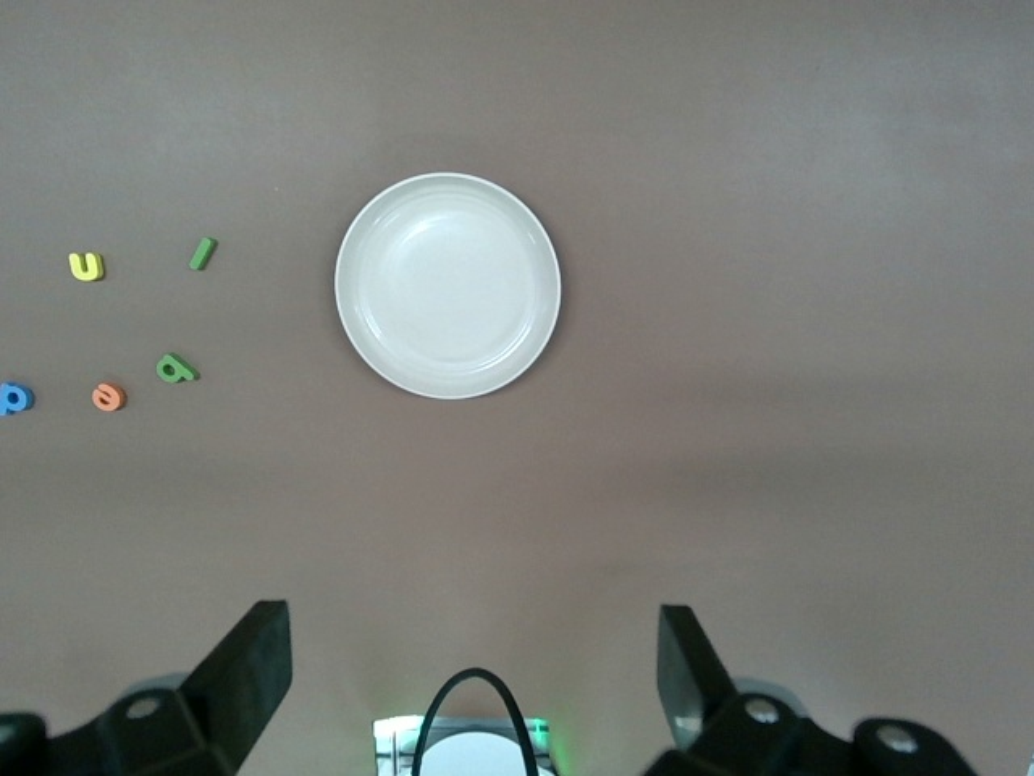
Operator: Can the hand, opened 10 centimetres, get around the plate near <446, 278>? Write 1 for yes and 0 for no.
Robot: 0
